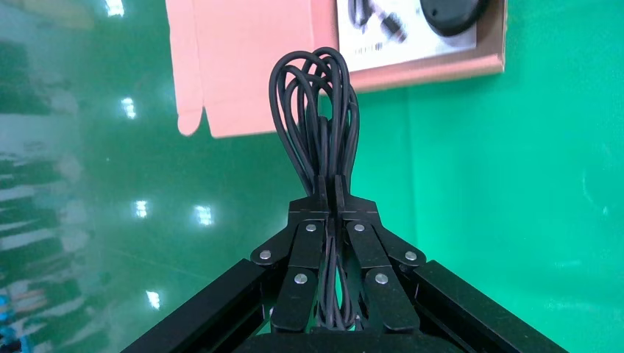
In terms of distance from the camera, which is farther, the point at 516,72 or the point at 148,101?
the point at 148,101

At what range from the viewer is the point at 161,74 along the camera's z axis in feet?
1.56

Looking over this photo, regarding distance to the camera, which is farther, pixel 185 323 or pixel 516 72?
pixel 516 72

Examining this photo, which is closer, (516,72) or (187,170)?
(516,72)

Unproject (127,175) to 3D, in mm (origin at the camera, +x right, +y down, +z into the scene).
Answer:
(-332, -9, 571)

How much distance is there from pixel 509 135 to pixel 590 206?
9.0 centimetres

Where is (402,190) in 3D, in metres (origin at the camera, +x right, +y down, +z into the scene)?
(0.102, 0.011, 0.364)

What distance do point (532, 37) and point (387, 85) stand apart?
0.428ft

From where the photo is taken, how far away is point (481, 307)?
0.09m

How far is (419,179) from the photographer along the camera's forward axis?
351 millimetres

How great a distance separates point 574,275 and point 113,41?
695 millimetres

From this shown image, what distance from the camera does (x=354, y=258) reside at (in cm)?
11.0

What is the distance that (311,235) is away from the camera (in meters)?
0.12

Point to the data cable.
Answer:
(318,117)

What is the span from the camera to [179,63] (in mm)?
435

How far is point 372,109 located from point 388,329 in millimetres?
315

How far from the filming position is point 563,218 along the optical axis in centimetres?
28.9

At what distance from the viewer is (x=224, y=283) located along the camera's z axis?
0.09m
